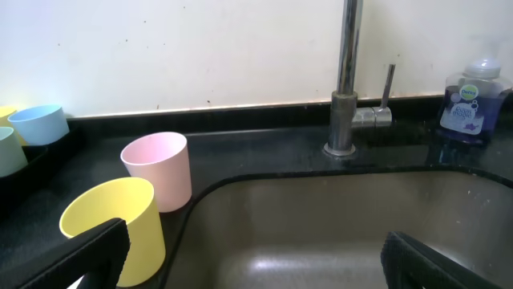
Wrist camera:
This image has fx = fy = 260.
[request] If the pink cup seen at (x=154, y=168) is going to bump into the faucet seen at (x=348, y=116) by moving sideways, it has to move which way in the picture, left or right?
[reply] right
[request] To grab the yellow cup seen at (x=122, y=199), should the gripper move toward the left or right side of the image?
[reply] left
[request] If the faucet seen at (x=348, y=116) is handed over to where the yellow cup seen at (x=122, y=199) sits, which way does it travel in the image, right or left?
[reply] left
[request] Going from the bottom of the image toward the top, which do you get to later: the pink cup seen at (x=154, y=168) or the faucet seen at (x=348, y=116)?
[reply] the faucet
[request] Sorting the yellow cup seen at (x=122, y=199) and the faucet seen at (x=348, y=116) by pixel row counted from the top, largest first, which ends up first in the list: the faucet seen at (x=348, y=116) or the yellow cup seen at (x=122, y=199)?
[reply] the yellow cup
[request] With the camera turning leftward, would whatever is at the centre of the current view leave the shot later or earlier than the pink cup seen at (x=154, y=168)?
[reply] earlier
